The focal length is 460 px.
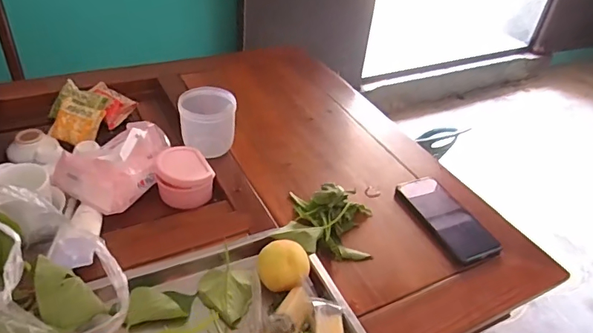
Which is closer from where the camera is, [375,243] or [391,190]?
[375,243]

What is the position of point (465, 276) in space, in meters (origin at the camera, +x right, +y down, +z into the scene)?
(0.229, 0.148, 0.629)

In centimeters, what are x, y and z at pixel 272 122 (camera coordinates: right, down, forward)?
(-4.5, -8.2, 86.5)

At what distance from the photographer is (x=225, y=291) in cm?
55.3

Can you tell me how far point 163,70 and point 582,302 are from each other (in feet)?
4.91

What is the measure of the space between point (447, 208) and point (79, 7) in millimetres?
1337

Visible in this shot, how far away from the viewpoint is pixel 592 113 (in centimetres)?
244.8

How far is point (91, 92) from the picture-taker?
85.6cm

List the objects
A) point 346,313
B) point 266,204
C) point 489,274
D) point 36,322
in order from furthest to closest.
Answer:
point 266,204
point 489,274
point 346,313
point 36,322

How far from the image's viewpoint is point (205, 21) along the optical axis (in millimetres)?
1583

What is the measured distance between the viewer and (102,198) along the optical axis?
65.3cm

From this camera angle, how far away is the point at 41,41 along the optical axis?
4.878 ft

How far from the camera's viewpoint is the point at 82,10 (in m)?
1.50

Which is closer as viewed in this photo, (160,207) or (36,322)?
(36,322)

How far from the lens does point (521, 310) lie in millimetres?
1459

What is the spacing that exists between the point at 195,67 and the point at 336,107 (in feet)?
1.08

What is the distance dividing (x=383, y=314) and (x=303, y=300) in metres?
0.10

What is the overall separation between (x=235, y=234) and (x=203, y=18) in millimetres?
1131

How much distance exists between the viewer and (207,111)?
743 millimetres

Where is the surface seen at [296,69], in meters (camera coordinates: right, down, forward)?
(0.001, -0.213, 1.020)

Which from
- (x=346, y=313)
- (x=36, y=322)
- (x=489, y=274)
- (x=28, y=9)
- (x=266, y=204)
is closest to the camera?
(x=36, y=322)

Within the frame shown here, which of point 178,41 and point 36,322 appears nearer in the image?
point 36,322

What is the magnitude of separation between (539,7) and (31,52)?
2416mm
